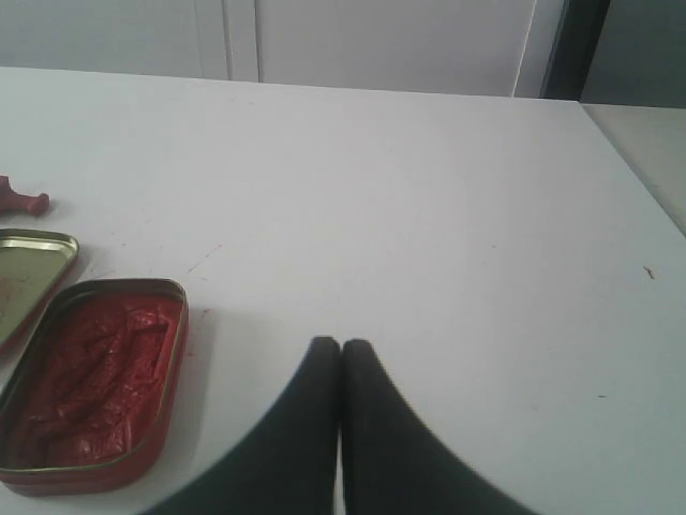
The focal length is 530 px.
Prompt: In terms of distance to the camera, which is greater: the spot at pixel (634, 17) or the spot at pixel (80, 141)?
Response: the spot at pixel (634, 17)

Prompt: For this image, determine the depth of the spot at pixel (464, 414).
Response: ~29.6 centimeters

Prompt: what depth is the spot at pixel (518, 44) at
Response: ~74.0 centimeters

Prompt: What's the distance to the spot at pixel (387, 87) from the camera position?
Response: ~78.6 centimeters

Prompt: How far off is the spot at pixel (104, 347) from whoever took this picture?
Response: ~32.0 centimeters

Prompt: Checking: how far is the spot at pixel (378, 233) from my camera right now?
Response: ~43.2 centimeters

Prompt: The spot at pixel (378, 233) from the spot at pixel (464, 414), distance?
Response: ~17.3 centimeters

